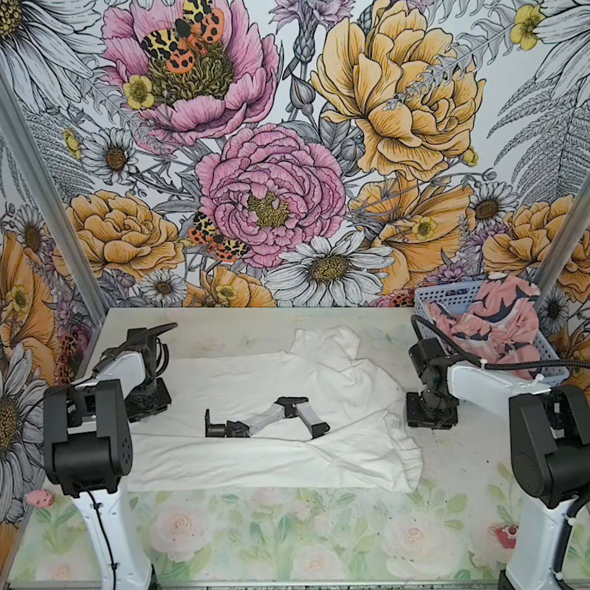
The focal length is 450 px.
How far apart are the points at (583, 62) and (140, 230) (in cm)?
96.7
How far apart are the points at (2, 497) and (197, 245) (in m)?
0.68
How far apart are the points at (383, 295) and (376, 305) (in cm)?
4.2
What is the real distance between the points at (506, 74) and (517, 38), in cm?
5.7
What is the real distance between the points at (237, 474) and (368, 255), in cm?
62.4
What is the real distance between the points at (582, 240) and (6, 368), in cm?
128.3
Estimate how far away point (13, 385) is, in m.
0.90
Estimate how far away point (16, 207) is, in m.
0.91
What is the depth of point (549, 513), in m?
0.56
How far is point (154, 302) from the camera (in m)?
1.27
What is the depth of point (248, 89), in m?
0.85
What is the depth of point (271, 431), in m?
1.00
